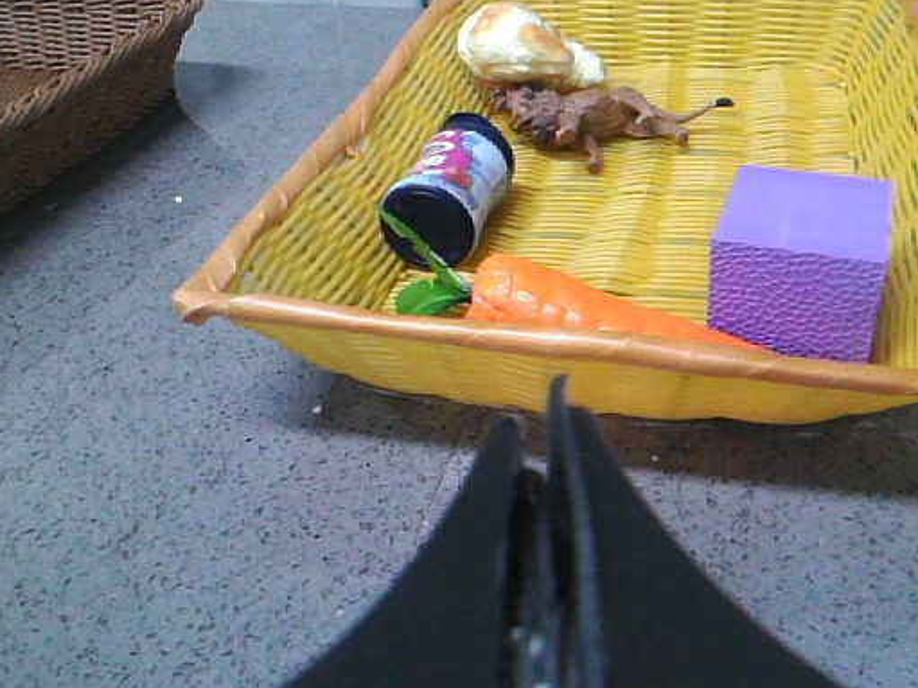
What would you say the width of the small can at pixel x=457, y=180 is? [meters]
Looks like 0.043 m.
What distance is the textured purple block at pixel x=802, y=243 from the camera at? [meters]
About 0.315 m from the camera.
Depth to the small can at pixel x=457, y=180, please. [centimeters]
Maybe 40.8 cm.
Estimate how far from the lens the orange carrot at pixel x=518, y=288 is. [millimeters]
Close to 344 mm.
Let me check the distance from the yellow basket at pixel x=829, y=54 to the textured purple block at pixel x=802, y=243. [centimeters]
roughly 30.6 cm
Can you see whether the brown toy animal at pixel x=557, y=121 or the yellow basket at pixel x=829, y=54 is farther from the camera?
Looks like the yellow basket.
